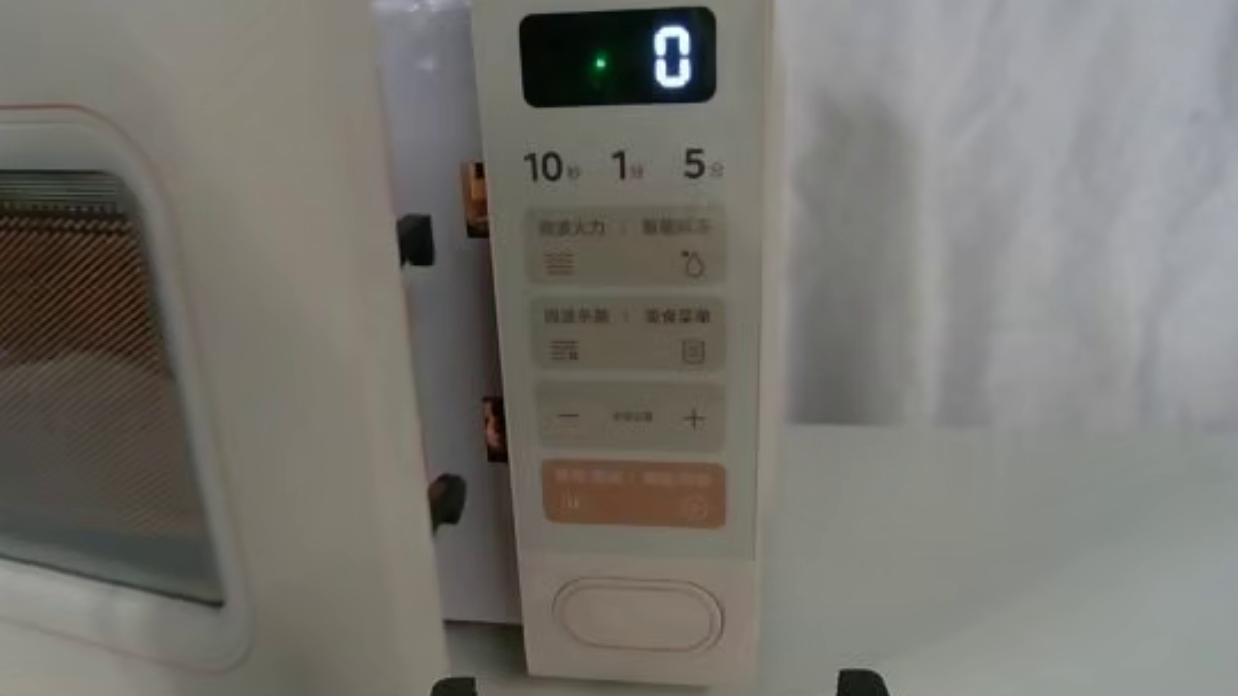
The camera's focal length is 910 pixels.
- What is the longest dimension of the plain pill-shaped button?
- 5.8 cm
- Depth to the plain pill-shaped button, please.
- 30.6 cm
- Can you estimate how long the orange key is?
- 5.8 cm
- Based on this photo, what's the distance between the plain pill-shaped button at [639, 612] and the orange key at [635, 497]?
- 4.4 cm
